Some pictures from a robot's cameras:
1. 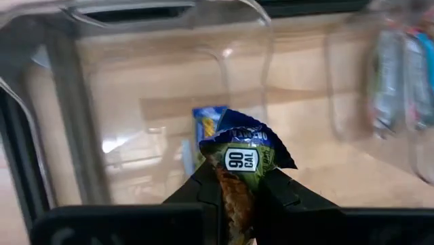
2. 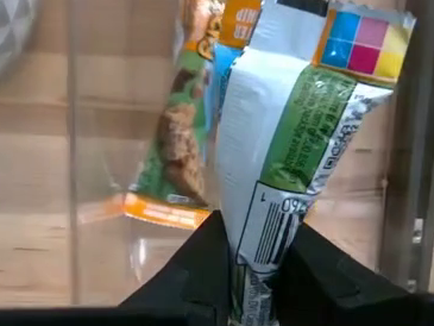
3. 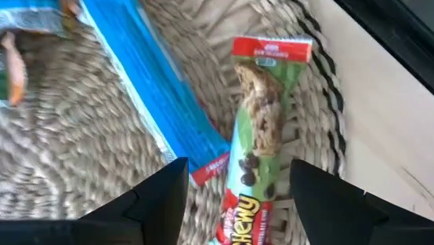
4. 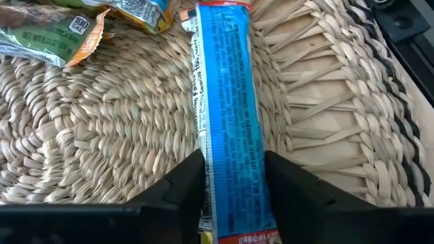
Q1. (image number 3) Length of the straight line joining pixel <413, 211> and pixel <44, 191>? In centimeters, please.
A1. about 23.7 cm

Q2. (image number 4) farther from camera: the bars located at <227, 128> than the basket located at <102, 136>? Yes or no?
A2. no

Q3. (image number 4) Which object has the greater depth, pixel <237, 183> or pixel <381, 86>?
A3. pixel <381, 86>

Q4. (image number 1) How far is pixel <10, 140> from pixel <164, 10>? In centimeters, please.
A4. about 20.2 cm

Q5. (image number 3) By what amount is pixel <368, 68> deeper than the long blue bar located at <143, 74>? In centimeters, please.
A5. about 2.1 cm

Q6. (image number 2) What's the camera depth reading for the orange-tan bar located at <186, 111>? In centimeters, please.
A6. about 18.7 cm

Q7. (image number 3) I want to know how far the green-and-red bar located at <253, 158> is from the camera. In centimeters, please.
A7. about 13.0 cm

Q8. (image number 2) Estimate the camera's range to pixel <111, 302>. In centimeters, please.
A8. about 22.8 cm

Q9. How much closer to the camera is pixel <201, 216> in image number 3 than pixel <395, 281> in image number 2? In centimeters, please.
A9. 7.5 cm

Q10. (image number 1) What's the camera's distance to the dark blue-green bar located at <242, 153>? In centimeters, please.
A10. about 7.4 cm

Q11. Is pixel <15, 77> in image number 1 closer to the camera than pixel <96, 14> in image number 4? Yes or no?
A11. no

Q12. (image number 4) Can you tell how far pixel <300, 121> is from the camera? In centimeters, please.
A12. about 11.9 cm

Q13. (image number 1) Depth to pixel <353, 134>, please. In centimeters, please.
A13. about 28.5 cm

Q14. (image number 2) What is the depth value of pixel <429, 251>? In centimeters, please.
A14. about 23.2 cm

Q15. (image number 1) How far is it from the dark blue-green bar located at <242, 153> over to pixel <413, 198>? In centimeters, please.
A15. about 37.5 cm

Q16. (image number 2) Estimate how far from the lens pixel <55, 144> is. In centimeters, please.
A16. about 21.1 cm

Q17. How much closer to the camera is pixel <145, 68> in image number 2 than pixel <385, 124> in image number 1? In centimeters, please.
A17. 5.5 cm

